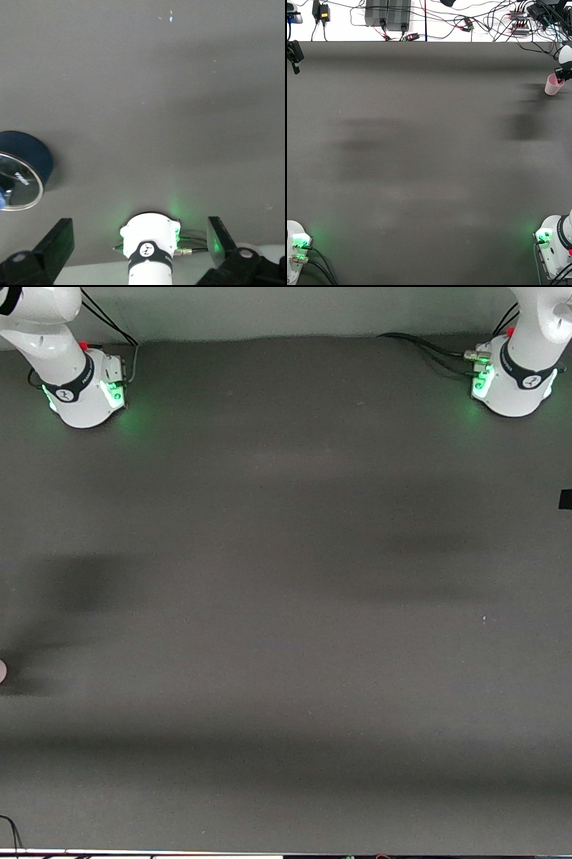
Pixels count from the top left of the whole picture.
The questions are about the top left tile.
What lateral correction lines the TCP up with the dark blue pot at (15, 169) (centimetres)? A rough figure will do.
28 to the left
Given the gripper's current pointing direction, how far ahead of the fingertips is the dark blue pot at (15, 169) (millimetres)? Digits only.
308
